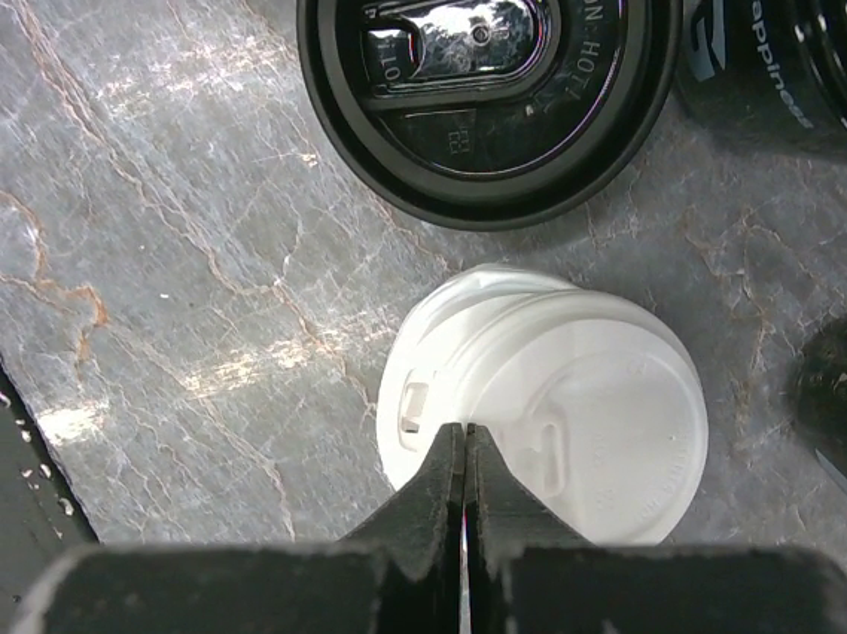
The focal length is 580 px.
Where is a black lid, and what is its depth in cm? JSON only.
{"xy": [484, 112], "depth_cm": 13.0}
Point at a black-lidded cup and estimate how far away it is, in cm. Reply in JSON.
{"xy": [841, 81], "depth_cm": 8.6}
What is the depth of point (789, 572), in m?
0.033
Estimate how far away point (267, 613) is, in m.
0.032
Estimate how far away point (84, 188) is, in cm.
18.2
